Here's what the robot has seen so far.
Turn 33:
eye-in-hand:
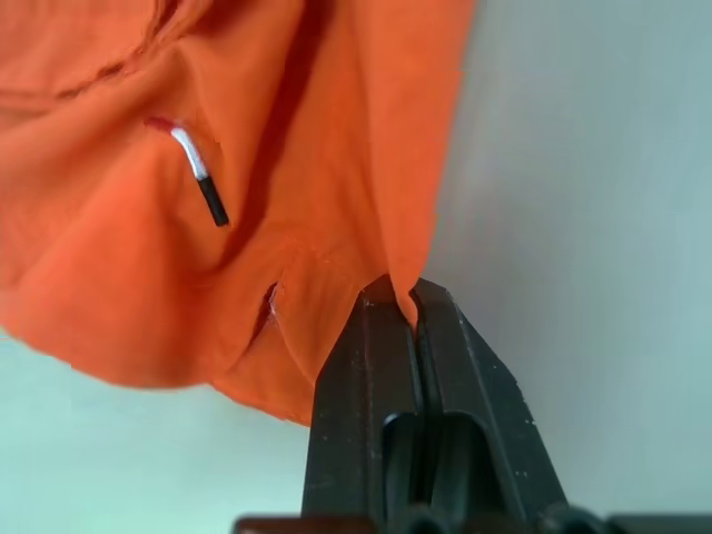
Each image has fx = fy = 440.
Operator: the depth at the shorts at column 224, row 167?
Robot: 10.5 cm.
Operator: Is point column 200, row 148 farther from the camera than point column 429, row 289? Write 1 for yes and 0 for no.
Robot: 1
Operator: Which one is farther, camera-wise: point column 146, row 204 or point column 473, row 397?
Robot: Point column 146, row 204.
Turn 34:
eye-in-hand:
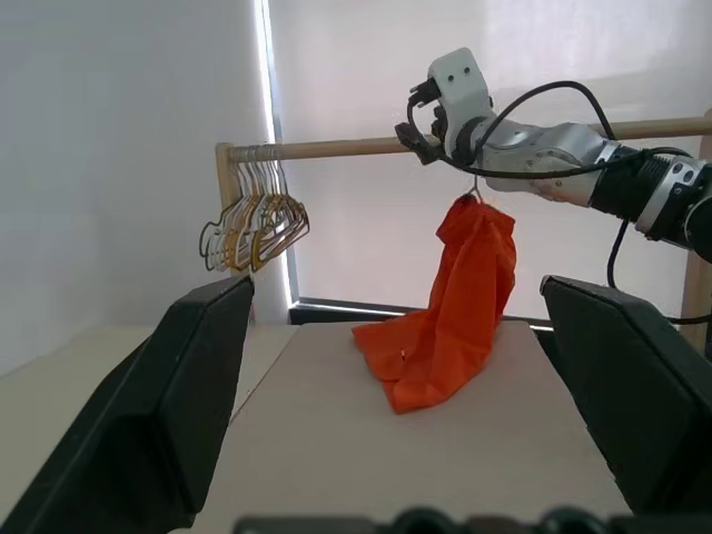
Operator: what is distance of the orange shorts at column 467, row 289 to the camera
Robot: 60.4 cm.
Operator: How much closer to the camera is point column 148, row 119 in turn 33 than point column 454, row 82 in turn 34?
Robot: 29.5 cm.
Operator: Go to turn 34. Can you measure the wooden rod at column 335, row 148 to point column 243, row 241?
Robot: 23.1 cm.
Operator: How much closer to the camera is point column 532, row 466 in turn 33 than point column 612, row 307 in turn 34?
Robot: 2.3 cm.
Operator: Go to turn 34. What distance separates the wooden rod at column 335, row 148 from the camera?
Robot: 77.0 cm.
